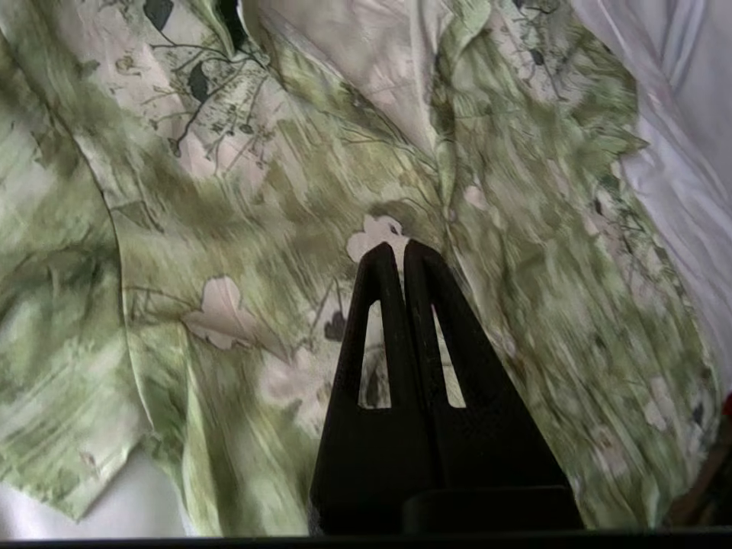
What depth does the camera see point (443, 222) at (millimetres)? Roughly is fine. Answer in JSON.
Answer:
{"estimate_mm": 358}
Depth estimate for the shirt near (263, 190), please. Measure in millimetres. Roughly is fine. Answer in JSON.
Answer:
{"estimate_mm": 300}
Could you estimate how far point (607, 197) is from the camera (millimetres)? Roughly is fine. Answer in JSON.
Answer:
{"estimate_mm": 494}
